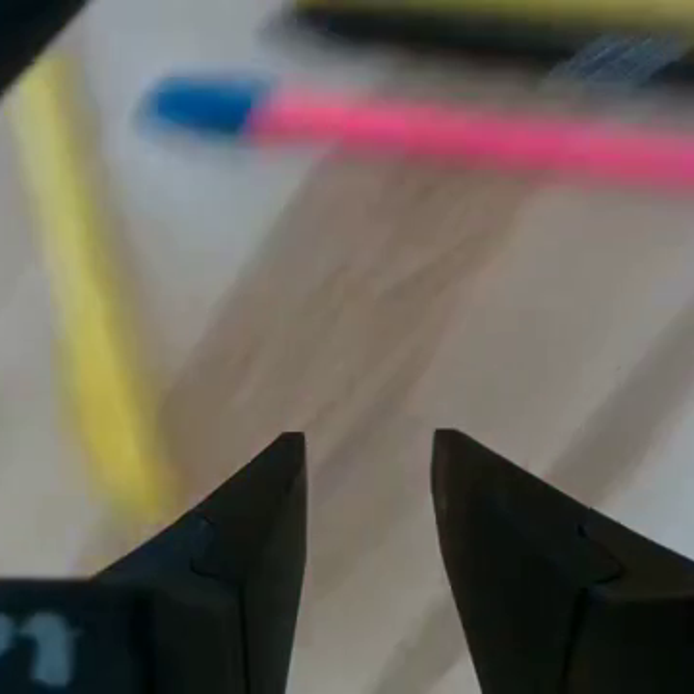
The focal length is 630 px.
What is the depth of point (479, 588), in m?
0.084
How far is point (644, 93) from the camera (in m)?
0.135
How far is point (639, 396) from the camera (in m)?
0.149
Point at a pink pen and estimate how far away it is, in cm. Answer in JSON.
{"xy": [565, 133], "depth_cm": 13.7}
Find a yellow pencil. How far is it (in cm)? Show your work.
Pixel: (91, 307)
Edges: (54, 305), (131, 287)
Size in the image = √((131 − 54)² + (305 − 287)²) = 79 px
Physical size ≈ 1.9 cm
Depth = focal length × physical size ÷ size in the image = 630 × 1.9 ÷ 79 = 15.2 cm
